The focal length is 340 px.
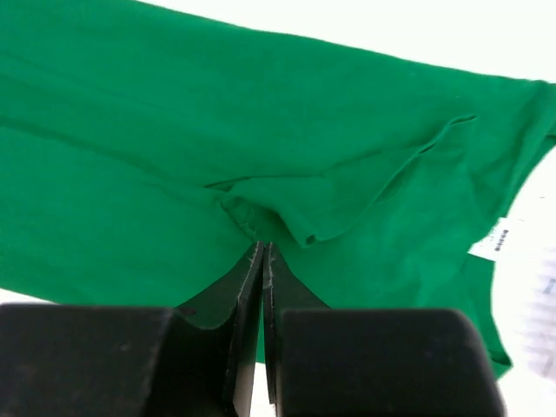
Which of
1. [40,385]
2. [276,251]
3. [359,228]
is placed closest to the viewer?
[40,385]

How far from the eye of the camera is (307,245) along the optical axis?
0.22m

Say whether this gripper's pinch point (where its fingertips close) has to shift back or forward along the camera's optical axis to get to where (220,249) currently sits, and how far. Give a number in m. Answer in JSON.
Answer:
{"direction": "forward", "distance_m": 0.092}

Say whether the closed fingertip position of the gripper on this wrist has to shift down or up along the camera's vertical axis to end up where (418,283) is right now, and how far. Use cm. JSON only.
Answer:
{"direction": "down", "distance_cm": 3.2}

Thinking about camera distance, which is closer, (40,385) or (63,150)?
(40,385)

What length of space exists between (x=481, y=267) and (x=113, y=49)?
302mm

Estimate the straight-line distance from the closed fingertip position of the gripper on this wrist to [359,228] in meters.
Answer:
0.10

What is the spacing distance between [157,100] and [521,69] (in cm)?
25.6

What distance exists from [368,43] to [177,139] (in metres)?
0.15

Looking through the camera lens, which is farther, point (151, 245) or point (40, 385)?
point (151, 245)

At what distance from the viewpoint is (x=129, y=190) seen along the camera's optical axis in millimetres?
240

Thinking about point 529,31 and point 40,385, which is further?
point 529,31

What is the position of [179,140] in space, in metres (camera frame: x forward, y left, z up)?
(0.236, 0.069, 0.051)

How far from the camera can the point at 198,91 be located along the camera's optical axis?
234mm

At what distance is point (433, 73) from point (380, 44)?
0.138 ft

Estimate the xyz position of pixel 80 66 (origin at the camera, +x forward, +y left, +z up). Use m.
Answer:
(0.234, 0.138, 0.103)

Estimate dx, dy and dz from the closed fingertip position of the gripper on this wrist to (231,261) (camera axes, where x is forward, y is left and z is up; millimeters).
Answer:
(89, 26, -17)

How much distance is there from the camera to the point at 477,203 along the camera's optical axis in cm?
23.9

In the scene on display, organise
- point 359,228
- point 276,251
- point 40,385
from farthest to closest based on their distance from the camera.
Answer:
point 359,228 > point 276,251 > point 40,385

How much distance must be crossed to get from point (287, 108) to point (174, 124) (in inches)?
3.11

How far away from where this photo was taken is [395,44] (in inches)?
9.34

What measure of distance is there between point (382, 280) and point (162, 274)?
15.5cm

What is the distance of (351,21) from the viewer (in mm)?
236

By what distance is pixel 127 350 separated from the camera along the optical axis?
0.03 meters

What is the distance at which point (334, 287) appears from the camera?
0.762 ft

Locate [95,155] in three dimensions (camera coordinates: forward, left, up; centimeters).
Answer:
(23.8, 12.9, 4.1)

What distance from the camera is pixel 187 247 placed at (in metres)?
0.24
